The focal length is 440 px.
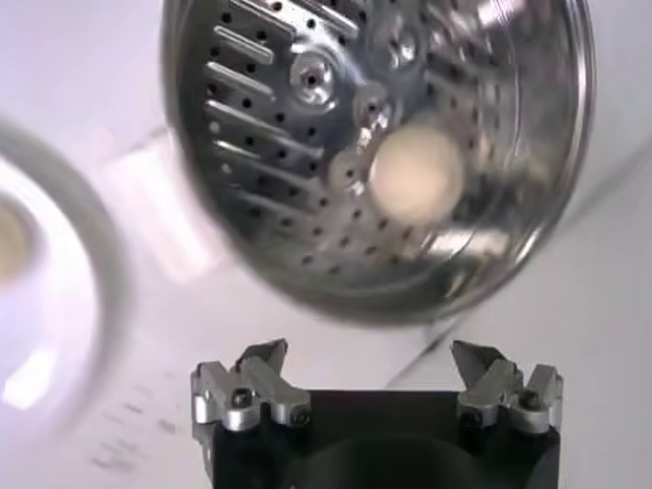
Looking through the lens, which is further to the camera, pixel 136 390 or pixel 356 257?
pixel 136 390

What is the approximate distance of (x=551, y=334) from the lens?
57.3cm

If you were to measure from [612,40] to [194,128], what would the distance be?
1.988 feet

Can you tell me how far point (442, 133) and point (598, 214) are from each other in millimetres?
372

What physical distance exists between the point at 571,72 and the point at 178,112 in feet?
0.919

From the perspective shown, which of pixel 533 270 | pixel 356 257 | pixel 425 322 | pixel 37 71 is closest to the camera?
pixel 425 322

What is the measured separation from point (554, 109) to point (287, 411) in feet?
1.019

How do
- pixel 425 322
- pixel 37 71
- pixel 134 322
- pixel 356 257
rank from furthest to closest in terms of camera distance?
pixel 134 322 → pixel 37 71 → pixel 356 257 → pixel 425 322

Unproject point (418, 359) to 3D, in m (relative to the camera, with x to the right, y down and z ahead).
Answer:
(0.121, 0.148, 0.561)

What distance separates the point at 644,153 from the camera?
637 millimetres

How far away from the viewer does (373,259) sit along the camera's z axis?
35.6 cm

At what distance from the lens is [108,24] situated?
40.3 cm

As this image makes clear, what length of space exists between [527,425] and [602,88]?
624 millimetres

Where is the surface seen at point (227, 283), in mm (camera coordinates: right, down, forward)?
(-103, 41, 472)

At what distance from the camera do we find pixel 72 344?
1.371ft

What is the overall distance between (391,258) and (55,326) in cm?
31.4

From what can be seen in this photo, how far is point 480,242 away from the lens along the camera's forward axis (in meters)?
0.350

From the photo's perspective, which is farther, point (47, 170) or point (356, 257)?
point (47, 170)

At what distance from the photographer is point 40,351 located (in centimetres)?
41.8

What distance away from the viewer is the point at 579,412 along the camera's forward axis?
0.611m

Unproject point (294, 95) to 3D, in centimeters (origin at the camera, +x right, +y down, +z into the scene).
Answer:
(-2.2, -10.5, 31.3)

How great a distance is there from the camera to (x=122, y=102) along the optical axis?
1.360ft

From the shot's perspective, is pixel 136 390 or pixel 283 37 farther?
pixel 136 390
